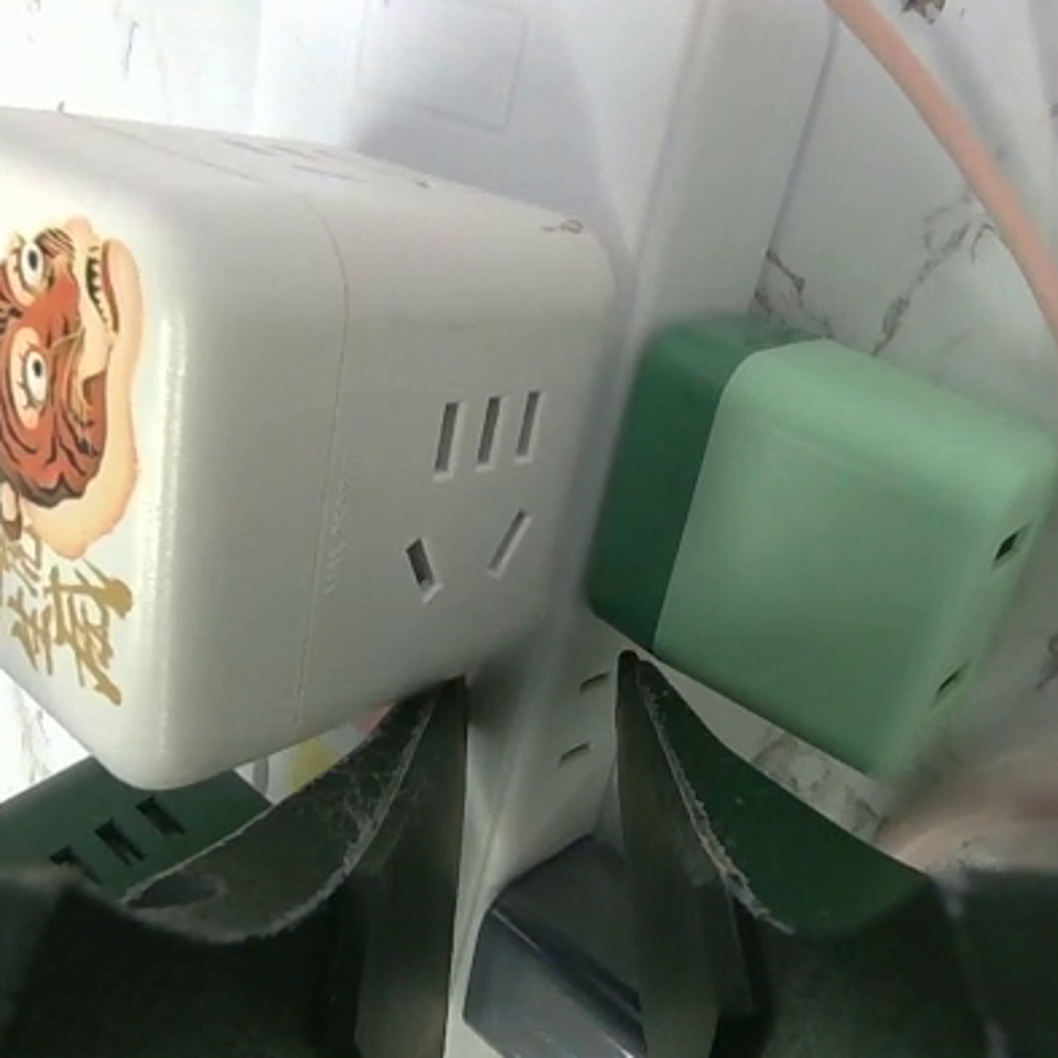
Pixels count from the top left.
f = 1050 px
Prompt: What's the minimum gripper opening that fits around the mint green adaptor located at <833, 535>? Roughly is fine. Answer in a sentence.
Response: In reality, the mint green adaptor located at <833, 535> is 47mm wide.

Prompt: Give the depth of the mint green adaptor located at <833, 535> relative to the camera. Roughly is fine. Answer in a sentence.
Response: The depth of the mint green adaptor located at <833, 535> is 113mm.

